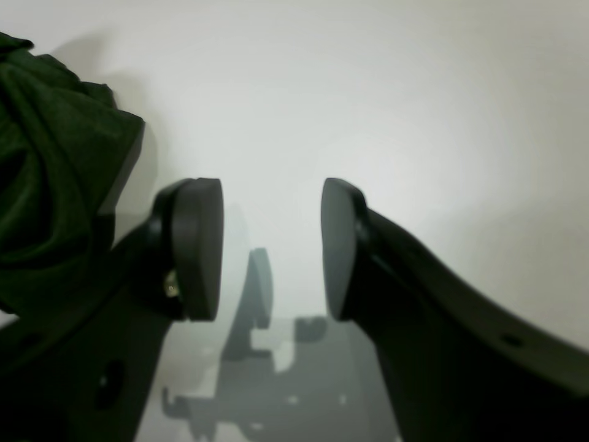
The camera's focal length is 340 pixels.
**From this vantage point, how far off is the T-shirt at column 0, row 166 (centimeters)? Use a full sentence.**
The T-shirt at column 0, row 166 appears at a camera distance of 15.7 cm.

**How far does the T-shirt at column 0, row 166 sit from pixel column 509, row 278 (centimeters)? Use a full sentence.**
Taking depth into account, pixel column 509, row 278 and the T-shirt at column 0, row 166 are 25.8 cm apart.

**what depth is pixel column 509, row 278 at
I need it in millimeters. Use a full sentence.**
The distance between the lens and pixel column 509, row 278 is 175 mm.

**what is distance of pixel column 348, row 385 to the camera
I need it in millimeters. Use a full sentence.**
From where the picture was taken, pixel column 348, row 385 is about 184 mm away.

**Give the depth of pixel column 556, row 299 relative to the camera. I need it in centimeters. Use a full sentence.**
The range from the camera to pixel column 556, row 299 is 17.0 cm.

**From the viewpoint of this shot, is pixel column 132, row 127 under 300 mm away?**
yes

